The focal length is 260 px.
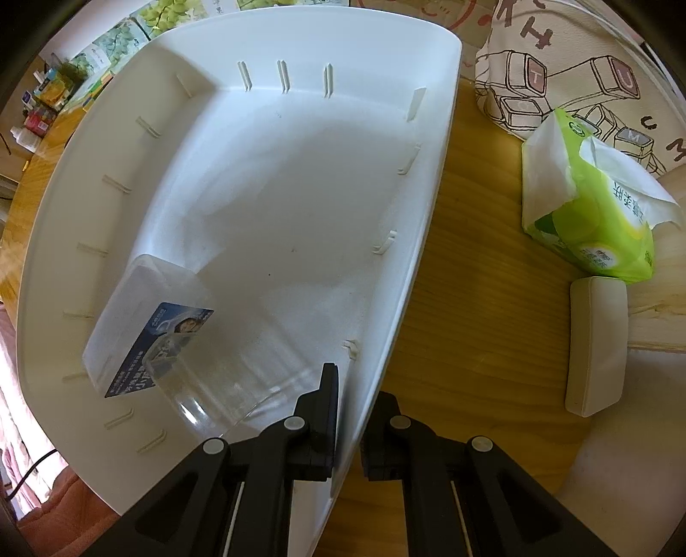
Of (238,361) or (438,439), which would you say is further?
(238,361)

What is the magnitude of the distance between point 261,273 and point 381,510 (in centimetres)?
20.2

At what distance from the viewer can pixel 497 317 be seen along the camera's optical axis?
17.0cm

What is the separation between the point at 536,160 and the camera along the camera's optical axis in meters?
0.147

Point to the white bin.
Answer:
(64, 180)

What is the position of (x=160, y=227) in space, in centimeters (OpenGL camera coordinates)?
(-14.2, 5.8, -15.9)

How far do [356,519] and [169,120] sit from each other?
38.8 cm

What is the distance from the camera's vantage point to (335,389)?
0.094 metres

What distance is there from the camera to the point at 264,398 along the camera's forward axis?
0.508ft

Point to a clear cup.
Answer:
[223, 385]

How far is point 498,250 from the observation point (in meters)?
0.173

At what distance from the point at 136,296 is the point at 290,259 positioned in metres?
0.094

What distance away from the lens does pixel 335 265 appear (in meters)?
0.159

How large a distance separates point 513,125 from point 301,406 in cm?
27.4

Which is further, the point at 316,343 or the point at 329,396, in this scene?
the point at 316,343

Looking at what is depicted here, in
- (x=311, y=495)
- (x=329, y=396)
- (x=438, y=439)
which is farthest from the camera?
(x=311, y=495)

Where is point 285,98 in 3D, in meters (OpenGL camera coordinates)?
(-0.050, 0.168, -0.163)

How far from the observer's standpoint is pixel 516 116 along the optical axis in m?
0.149

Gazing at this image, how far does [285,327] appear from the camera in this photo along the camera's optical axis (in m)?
0.157
